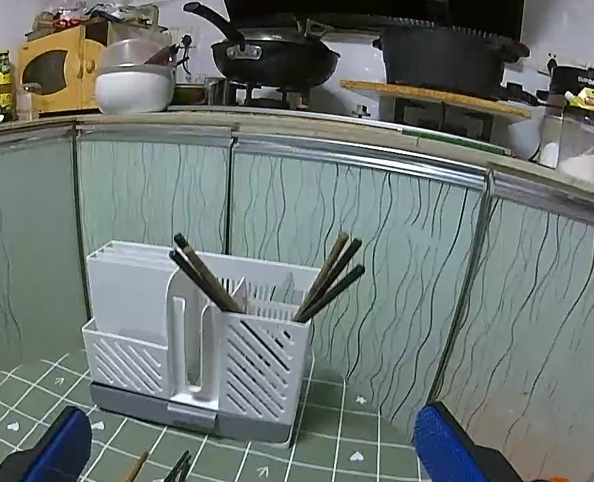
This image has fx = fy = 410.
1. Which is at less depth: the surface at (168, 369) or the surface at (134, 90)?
Closer: the surface at (168, 369)
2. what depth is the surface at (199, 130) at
Roughly 74.1 cm from the viewpoint.
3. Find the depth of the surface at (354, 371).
Depth: 74.2 cm.
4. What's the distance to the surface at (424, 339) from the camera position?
Depth: 67.3 cm.
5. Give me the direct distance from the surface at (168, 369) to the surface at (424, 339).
46.5 cm or so.
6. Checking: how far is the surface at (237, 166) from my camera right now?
The camera is 73.2 cm from the surface at (237, 166).
